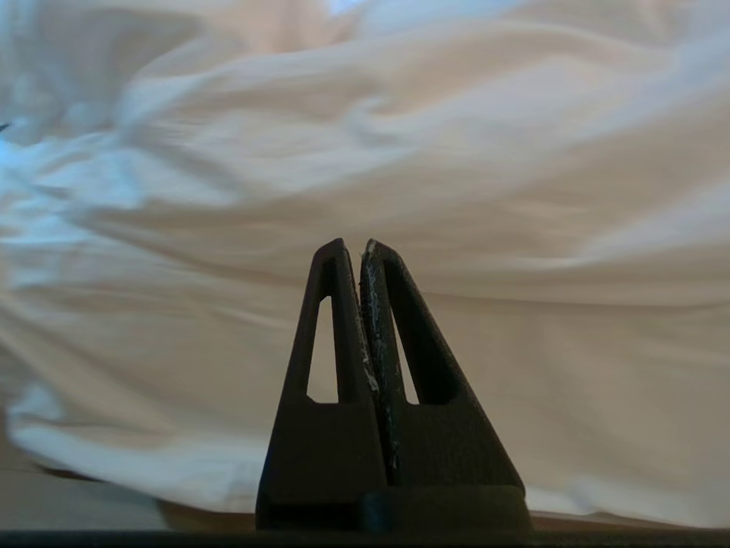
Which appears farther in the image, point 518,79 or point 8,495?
point 8,495

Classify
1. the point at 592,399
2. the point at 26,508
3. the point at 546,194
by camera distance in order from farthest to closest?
the point at 26,508 → the point at 592,399 → the point at 546,194

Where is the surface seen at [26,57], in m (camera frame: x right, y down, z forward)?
(-0.283, -0.181, 0.387)

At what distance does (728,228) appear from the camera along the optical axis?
302mm

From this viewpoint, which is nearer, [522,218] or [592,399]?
[522,218]

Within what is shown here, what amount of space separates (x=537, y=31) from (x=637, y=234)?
0.151 metres

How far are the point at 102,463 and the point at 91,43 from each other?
37.9 centimetres

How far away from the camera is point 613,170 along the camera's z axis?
29.8cm

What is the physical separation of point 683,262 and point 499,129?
0.137m

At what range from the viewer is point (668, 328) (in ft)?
1.175

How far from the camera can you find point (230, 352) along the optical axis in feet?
1.304

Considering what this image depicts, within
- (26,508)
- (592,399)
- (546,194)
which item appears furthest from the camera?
(26,508)

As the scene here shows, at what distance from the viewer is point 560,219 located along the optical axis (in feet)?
0.995

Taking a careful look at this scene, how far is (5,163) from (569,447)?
54.5 cm

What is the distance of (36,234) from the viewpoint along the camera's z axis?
0.384m

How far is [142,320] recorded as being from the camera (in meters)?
0.391

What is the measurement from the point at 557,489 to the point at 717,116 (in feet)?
1.058

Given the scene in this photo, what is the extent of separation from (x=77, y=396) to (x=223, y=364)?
15.8 centimetres

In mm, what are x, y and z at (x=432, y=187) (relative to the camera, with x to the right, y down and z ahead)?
(39, -51, 294)

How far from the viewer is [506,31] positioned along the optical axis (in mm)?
335

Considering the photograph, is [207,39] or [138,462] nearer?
[207,39]

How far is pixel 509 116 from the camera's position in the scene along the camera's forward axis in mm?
298

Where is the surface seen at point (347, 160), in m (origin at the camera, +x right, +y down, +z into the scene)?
(-0.011, -0.069, 0.299)
